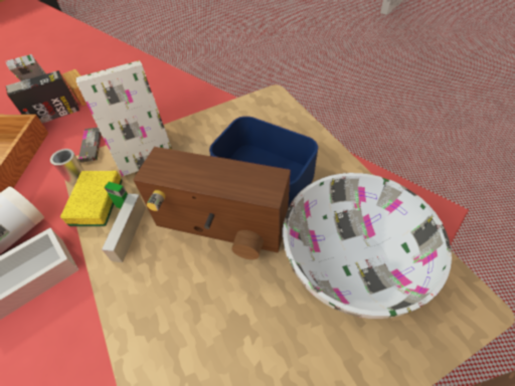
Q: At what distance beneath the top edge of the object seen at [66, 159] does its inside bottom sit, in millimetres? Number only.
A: 42
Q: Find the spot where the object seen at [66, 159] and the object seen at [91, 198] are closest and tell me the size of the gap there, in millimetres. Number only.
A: 6
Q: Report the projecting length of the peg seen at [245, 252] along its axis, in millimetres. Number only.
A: 22
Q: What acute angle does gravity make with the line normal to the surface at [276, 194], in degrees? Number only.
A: 1
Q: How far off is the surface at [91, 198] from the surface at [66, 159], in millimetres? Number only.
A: 97
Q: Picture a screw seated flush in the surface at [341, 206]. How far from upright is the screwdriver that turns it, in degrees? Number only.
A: 48
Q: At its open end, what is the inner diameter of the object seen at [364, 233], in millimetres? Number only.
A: 179
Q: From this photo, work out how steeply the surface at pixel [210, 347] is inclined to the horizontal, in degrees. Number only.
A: 0
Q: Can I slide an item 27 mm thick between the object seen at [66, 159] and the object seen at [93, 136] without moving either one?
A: no
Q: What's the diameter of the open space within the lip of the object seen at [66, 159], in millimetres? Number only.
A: 28
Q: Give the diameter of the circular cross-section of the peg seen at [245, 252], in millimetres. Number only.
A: 37
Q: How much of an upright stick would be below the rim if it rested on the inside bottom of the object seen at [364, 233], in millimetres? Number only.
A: 65
